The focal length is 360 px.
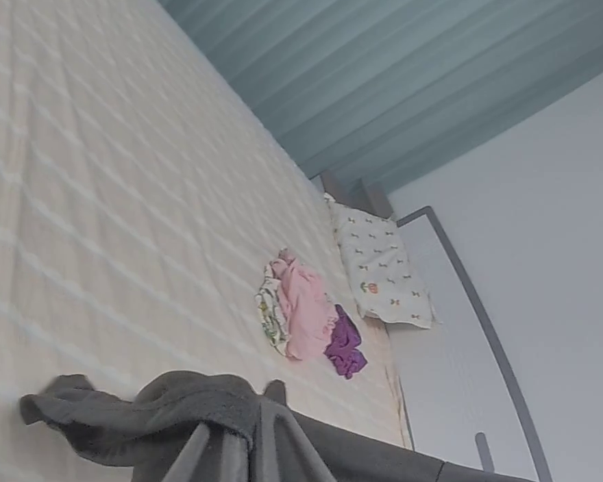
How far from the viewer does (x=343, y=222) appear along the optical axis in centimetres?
169.6

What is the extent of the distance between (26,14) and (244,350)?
30.56 inches

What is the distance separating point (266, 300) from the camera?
778mm

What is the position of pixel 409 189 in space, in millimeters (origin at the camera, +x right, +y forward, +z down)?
(660, 2141, -305)

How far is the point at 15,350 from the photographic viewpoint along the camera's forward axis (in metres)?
0.28

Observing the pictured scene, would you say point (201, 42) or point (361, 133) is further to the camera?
point (361, 133)

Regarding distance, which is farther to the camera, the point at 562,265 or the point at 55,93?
the point at 562,265

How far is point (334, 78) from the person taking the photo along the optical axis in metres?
1.71

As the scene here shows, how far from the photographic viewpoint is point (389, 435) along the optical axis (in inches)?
44.44

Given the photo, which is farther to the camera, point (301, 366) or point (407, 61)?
point (407, 61)

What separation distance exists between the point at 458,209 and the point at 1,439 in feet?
6.52

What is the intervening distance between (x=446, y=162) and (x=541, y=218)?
72.2 centimetres

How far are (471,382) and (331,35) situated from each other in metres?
1.61

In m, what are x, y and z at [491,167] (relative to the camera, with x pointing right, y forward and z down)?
(1.074, 1.883, -0.399)

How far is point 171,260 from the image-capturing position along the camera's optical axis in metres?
0.59

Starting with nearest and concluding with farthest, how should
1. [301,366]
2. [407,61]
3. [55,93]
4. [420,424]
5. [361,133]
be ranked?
[55,93] → [301,366] → [420,424] → [407,61] → [361,133]

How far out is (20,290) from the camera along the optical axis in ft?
1.04

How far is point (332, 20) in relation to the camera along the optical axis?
151.0cm

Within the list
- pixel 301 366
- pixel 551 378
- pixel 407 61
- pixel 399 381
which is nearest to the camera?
pixel 301 366

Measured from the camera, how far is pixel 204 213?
749 millimetres

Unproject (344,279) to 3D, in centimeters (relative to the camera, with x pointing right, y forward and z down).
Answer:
(17.2, 142.8, 15.4)

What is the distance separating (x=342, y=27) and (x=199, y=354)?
1.59 metres

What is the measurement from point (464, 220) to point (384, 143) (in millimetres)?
620
